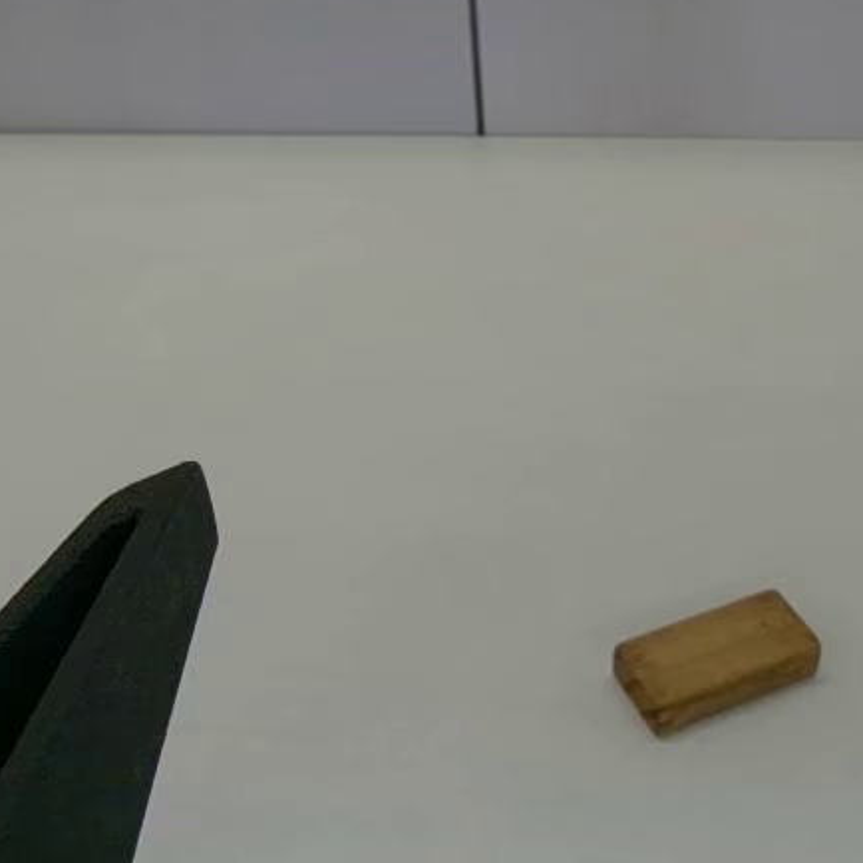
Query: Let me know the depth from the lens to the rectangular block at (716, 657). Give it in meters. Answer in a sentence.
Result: The z-distance from the camera to the rectangular block at (716, 657) is 0.402 meters.
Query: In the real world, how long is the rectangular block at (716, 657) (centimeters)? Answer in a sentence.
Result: At full length, the rectangular block at (716, 657) measures close to 6.3 centimeters.
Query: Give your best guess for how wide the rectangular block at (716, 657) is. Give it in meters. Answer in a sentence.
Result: Edge to edge, the rectangular block at (716, 657) spans 0.033 meters.
